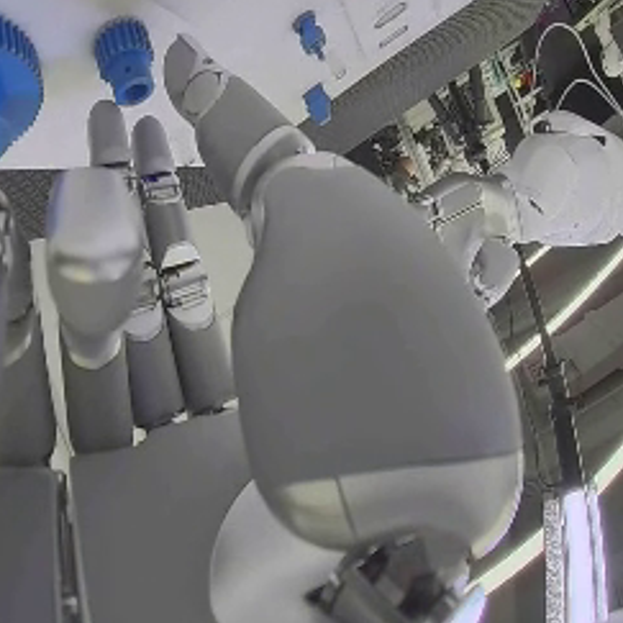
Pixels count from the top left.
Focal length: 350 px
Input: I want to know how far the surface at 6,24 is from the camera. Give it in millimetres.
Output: 59 mm.
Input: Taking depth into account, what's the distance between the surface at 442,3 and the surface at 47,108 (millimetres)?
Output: 280 mm.
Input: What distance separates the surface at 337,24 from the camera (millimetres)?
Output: 179 mm.
